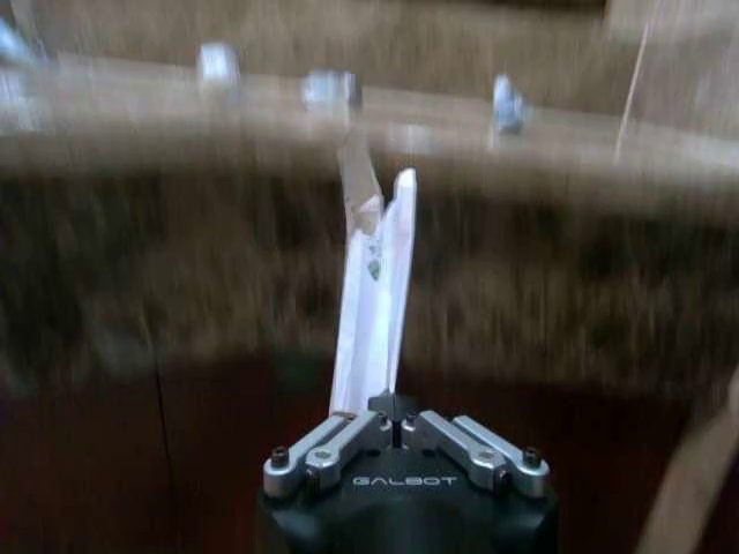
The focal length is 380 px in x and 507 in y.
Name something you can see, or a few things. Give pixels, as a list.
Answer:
- wrapper (375,300)

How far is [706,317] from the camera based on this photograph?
43.1 cm
